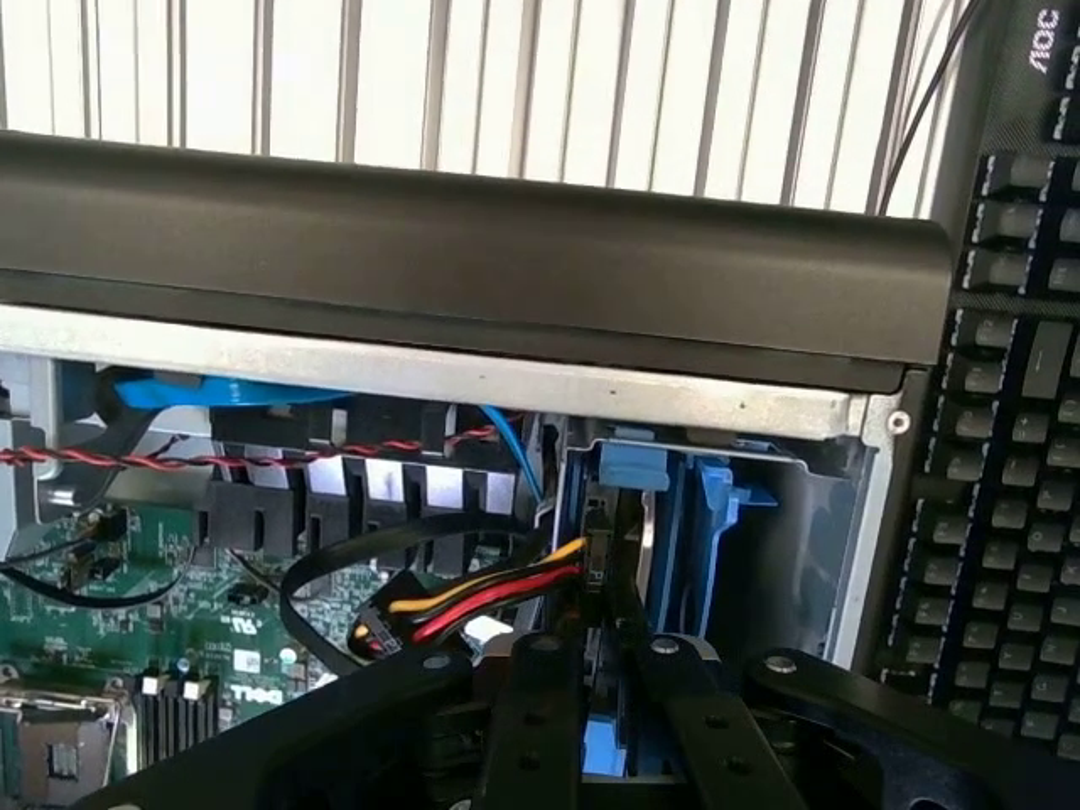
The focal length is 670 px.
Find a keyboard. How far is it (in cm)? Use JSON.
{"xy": [1013, 437], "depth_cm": 27.7}
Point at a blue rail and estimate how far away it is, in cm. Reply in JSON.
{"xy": [628, 464], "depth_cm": 16.0}
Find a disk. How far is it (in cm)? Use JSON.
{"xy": [631, 517], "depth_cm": 17.0}
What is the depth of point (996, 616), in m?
0.298
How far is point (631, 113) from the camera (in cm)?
29.7
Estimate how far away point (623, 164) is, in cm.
30.2
